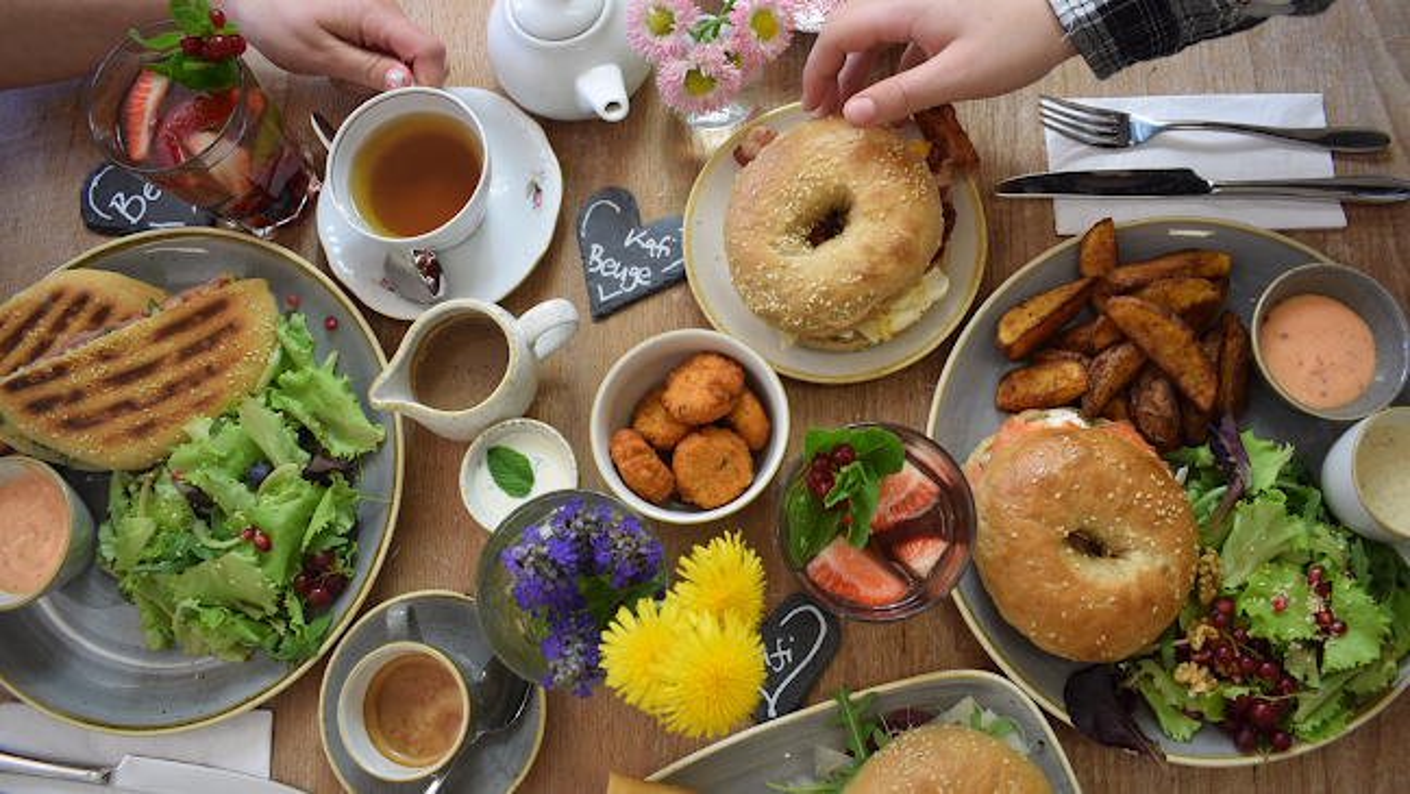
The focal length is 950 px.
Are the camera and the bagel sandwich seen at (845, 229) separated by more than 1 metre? no
